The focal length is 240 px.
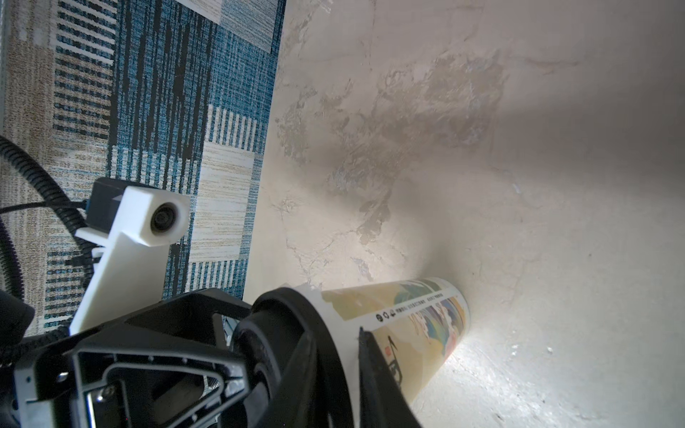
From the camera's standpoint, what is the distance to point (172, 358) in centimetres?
12.3

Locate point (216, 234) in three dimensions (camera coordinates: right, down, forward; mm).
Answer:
(-287, 49, 564)

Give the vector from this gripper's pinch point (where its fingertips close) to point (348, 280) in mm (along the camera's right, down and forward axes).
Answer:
(13, 36, 230)

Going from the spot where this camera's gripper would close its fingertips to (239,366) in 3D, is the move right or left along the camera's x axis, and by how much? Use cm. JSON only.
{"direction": "left", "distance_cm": 5.0}

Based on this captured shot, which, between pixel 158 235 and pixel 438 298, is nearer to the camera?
pixel 158 235

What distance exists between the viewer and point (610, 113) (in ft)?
0.53

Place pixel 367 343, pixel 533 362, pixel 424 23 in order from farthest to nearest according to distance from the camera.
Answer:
pixel 424 23, pixel 533 362, pixel 367 343

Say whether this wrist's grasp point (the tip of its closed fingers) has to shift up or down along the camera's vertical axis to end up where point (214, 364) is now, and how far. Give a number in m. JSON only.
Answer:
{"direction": "down", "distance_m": 0.022}

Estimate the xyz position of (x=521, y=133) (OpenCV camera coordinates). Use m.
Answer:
(0.148, -0.059, 0.194)

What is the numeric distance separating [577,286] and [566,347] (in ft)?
0.14

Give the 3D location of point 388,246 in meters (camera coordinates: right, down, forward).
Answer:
(0.058, 0.038, 0.281)

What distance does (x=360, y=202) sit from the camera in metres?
0.32

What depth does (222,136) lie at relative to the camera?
0.52m

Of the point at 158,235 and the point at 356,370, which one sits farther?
the point at 158,235

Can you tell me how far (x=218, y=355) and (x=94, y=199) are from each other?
0.12 meters

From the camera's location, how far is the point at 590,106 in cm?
16.7

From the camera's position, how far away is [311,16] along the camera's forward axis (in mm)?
414

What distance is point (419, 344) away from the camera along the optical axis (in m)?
0.14

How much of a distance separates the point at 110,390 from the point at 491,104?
0.31 m

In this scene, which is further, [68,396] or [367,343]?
[68,396]

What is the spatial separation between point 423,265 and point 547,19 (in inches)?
8.43

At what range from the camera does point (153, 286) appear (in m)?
0.17

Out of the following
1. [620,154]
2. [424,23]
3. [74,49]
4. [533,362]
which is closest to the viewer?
[620,154]

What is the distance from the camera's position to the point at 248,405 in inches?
4.77

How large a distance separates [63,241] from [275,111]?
41.8cm

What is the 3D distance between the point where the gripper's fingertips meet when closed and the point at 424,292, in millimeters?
106

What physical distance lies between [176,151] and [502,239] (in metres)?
0.55
